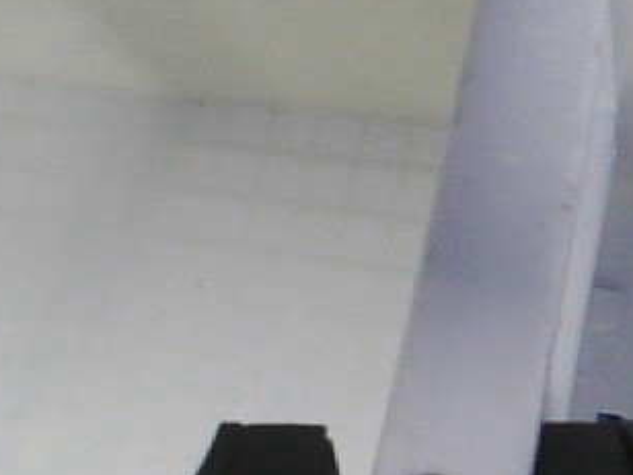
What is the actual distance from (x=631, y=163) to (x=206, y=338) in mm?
168

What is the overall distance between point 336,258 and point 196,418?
0.069 m

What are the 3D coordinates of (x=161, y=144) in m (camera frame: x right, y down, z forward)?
(-0.056, -0.034, 0.377)

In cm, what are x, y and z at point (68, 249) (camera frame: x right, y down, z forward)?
(-8.7, 0.4, 37.4)

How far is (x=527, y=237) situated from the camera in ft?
0.362

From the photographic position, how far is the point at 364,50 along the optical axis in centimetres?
30.6

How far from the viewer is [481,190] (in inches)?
4.51

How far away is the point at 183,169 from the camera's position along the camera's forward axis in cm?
37.1

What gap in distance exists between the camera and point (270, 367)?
33.6cm

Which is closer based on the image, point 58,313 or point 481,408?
point 481,408

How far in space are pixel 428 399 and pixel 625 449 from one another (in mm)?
21

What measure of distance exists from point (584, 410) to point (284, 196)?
0.136m

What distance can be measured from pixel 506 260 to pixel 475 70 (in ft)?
0.083

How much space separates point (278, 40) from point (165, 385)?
0.392 feet

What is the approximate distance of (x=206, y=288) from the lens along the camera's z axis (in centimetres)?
35.3

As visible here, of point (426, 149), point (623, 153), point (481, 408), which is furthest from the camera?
point (426, 149)

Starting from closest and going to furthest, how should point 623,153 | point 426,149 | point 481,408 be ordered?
1. point 481,408
2. point 623,153
3. point 426,149

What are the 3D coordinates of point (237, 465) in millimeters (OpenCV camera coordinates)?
(-8, 23, 103)

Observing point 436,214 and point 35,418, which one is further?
point 35,418

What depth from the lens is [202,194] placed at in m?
0.366

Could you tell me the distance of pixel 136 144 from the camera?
0.380 meters

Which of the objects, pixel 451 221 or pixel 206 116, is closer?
pixel 451 221

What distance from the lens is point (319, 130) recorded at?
1.176ft
